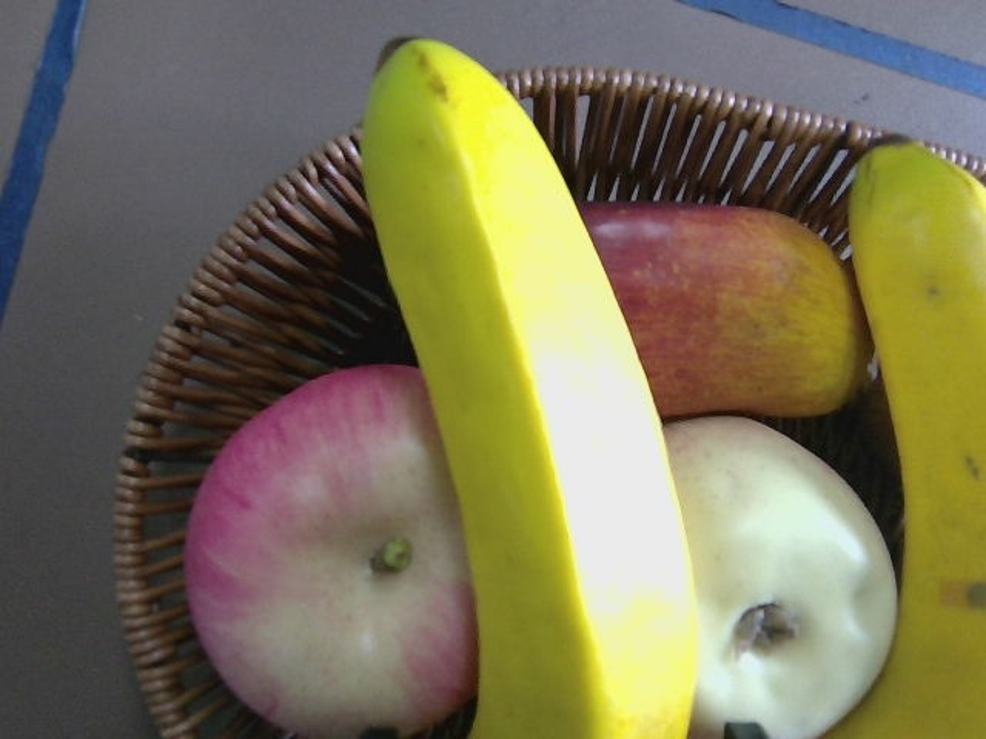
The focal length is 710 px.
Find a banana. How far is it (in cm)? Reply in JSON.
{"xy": [549, 424], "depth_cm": 11.1}
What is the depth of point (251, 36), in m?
0.215
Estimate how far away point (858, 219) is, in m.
0.168
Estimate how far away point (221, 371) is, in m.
0.182
